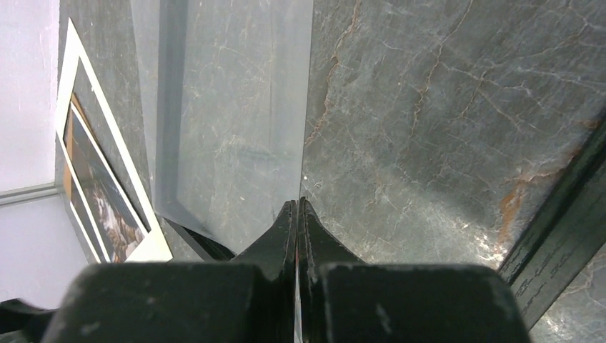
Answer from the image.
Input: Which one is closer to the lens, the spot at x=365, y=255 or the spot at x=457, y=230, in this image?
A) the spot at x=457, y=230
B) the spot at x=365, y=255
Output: A
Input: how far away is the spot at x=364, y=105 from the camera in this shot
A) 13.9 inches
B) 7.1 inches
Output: B
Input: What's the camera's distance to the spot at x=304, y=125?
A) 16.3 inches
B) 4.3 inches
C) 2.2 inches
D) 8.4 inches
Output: D
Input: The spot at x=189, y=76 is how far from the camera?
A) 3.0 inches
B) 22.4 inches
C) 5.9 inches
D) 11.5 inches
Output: D
